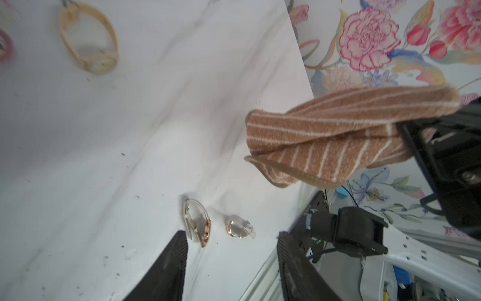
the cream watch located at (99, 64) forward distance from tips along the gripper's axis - 6 inches
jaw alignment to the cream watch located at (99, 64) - left by 7 inches, up by 3 inches
